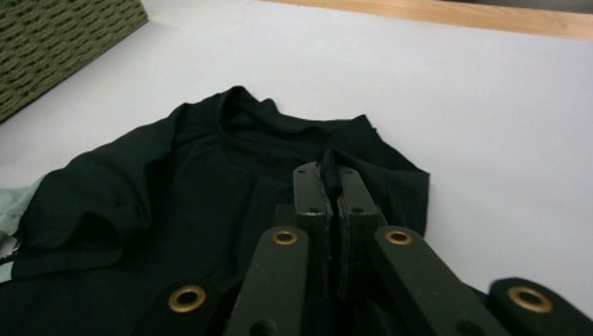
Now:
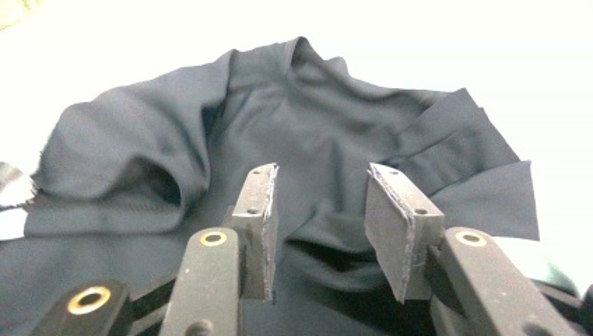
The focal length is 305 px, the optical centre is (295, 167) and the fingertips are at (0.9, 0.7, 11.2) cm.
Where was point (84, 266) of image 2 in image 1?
[56, 297]
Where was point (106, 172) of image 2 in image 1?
[68, 227]
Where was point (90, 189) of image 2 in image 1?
[57, 240]
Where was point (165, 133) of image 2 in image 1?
[116, 189]
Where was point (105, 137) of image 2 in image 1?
[70, 198]
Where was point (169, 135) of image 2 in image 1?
[120, 190]
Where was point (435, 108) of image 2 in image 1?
[338, 135]
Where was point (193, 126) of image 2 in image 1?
[139, 181]
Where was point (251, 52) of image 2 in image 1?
[199, 104]
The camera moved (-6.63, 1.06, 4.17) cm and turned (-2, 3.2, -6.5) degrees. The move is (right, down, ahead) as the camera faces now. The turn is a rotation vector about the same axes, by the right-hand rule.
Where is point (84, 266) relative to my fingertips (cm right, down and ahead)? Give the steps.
Match in image 1: (56, 297)
Lens distortion: small
Corrected for the turn = (56, 297) rotated by (2, -3.2, 6.5) degrees = (17, 261)
Parallax in x = 17 - 84 = -67 px
Pixels from centre = 17 - 295 = -278 px
Depth = (focal length * move right - pixels from centre * move ahead) / parallax = (305 * (-6.63) - (-278) * 4.17) / (-67) = (-2022.15 - (-1159.26)) / (-67) = -862.89 / (-67) = 12.9 cm
Right of the camera ~ -9.1 cm
Down from the camera ~ 4.2 cm
Offset = (right, down, depth) - fingertips = (-9.1, 4.2, 12.9) - (0.9, 0.7, 11.2) = (-10.0, 3.5, 1.7) cm
Between the fingers? no
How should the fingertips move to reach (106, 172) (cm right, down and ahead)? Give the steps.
Match in image 1: (68, 227)
Lens distortion: small
Corrected for the turn = (68, 227) rotated by (2, -3.2, 6.5) degrees = (37, 190)
Parallax in x = 37 - 106 = -69 px
Pixels from centre = 37 - 295 = -258 px
Depth = (focal length * move right - pixels from centre * move ahead) / parallax = (305 * (-6.63) - (-258) * 4.17) / (-69) = (-2022.15 - (-1075.86)) / (-69) = -946.29 / (-69) = 13.7 cm
Right of the camera = (x - centre x) * depth / focal length = (106 - 295) * 13.7 / 305 = -8.5 cm
Down from the camera = (y - centre y) * depth / focal length = (172 - 167) * 13.7 / 305 = 0.2 cm
Offset = (right, down, depth) - fingertips = (-8.5, 0.2, 13.7) - (0.9, 0.7, 11.2) = (-9.4, -0.5, 2.5) cm
Between the fingers? no
